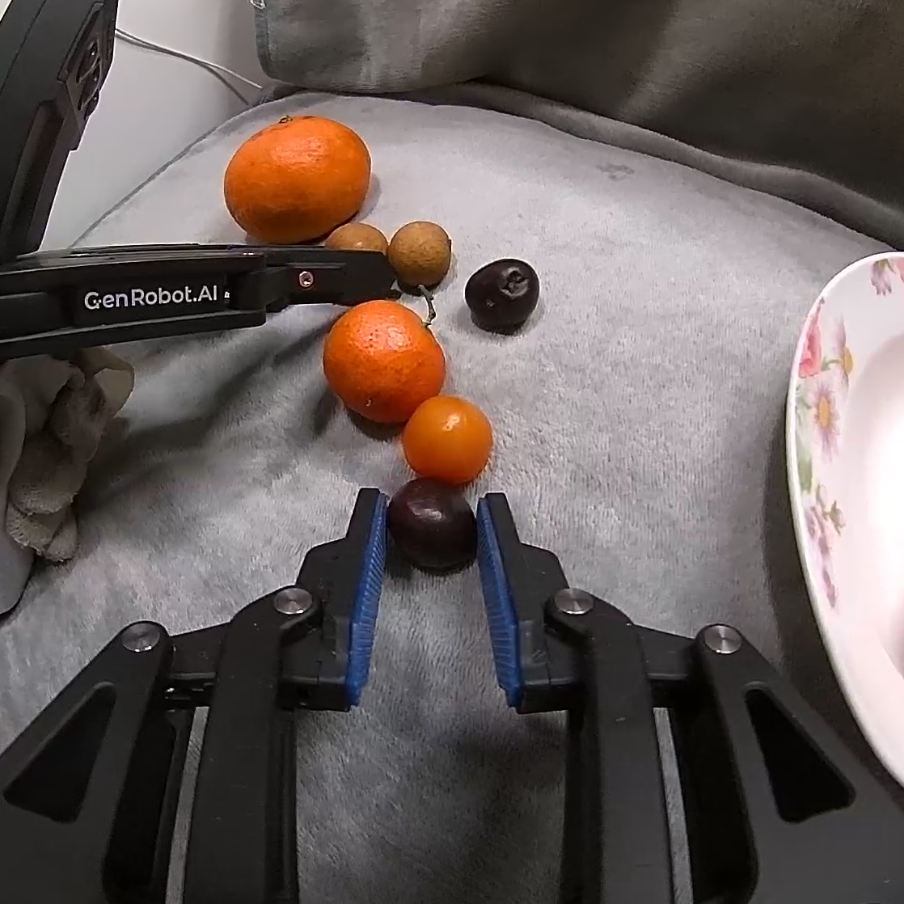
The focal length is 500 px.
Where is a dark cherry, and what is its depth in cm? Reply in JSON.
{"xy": [428, 517], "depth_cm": 11.6}
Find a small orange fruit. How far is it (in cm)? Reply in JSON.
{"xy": [446, 433], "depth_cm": 12.5}
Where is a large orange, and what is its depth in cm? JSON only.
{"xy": [293, 181], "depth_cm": 20.2}
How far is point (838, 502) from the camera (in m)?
0.09
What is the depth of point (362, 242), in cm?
18.4
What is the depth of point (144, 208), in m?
0.31
